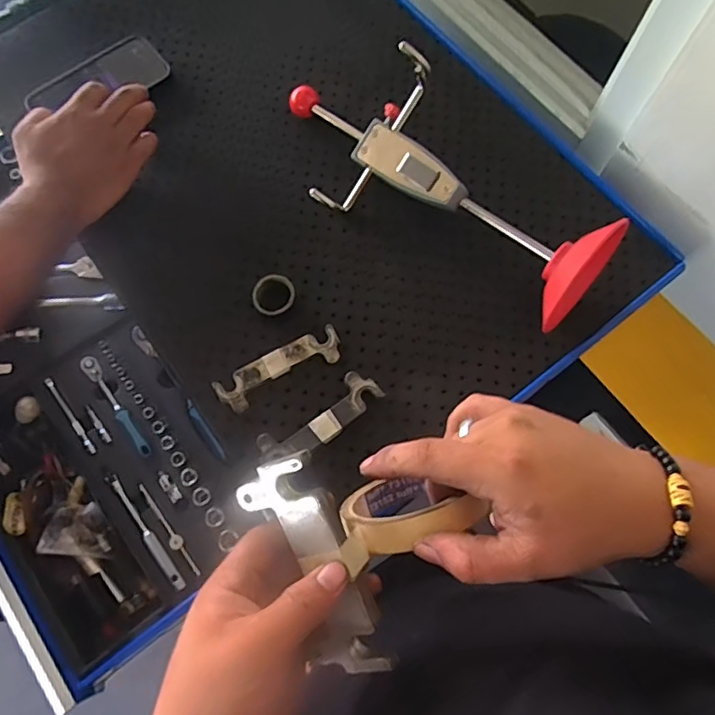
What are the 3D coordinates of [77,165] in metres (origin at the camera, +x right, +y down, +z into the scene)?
(-0.268, -0.184, 0.543)

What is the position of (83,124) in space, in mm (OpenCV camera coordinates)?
(-262, -222, 542)

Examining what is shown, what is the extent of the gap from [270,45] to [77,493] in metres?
0.54

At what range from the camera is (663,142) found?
0.57 meters

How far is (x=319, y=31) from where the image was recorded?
66.5cm

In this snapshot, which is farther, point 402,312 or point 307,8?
point 307,8

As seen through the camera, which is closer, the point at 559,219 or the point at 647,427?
the point at 559,219

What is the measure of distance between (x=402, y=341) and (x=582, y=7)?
4.250ft

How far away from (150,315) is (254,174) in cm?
18.5

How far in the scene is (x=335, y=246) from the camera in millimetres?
568

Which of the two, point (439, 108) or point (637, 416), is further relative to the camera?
point (637, 416)

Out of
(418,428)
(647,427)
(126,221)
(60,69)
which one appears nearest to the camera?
(418,428)

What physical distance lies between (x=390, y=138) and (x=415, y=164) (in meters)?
0.04

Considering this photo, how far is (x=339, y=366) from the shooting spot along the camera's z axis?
0.53m

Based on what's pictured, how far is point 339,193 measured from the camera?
584mm

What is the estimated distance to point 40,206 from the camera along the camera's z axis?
0.52 m

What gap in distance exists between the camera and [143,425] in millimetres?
582

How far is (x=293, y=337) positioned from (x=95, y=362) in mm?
233

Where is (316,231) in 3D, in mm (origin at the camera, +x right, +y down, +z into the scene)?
(-41, -128, 574)

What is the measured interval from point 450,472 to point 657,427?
25.52 inches

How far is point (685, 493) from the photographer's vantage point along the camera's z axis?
28.0 cm

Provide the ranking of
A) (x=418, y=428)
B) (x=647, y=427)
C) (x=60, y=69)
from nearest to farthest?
(x=418, y=428), (x=60, y=69), (x=647, y=427)

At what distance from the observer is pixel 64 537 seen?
552 mm
